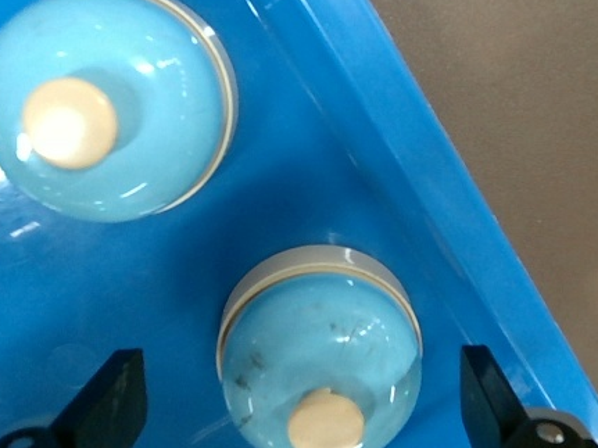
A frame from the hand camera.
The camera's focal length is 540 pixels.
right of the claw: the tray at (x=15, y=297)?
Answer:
no
